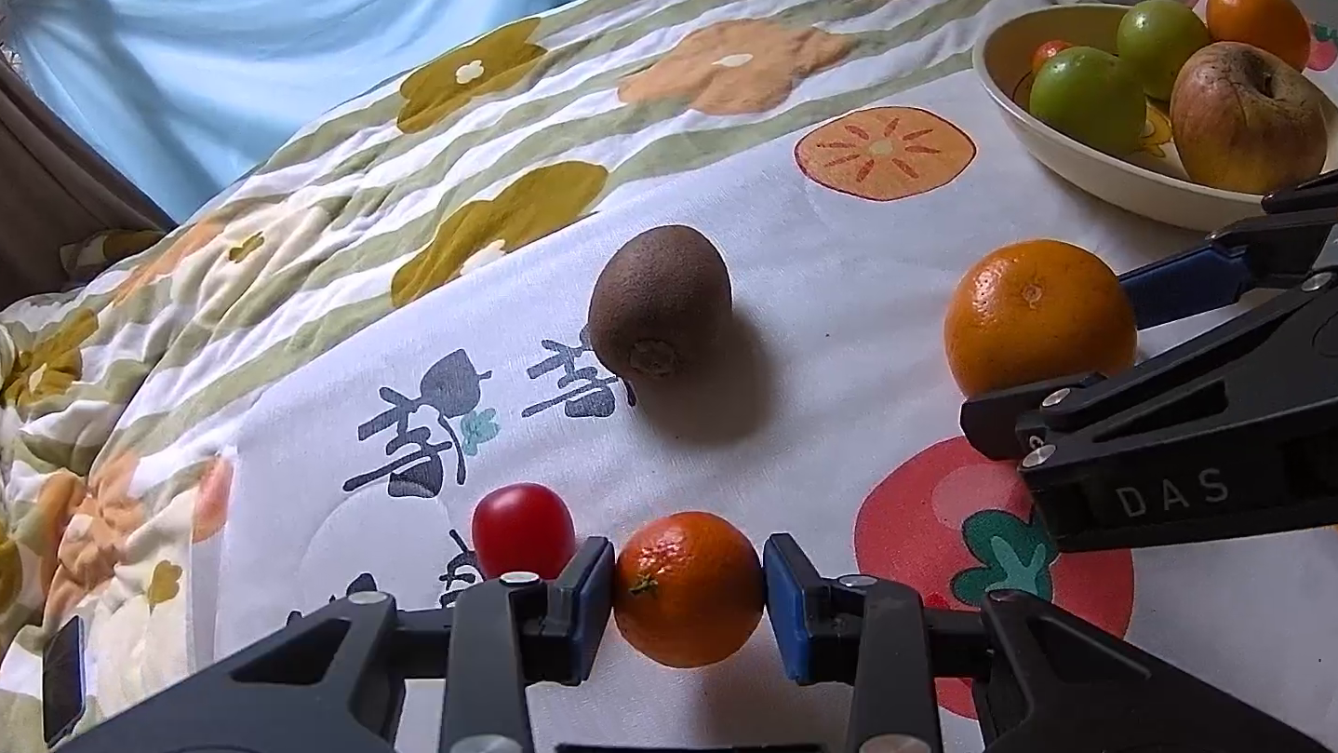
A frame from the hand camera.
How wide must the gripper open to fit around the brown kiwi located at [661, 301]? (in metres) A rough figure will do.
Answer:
About 0.05m.
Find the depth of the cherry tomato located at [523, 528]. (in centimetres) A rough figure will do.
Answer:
About 18cm.
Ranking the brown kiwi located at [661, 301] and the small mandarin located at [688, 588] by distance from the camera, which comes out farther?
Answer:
The brown kiwi.
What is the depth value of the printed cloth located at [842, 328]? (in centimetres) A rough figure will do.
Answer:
About 24cm.
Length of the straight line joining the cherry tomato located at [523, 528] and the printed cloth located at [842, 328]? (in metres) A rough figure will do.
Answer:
About 0.13m.
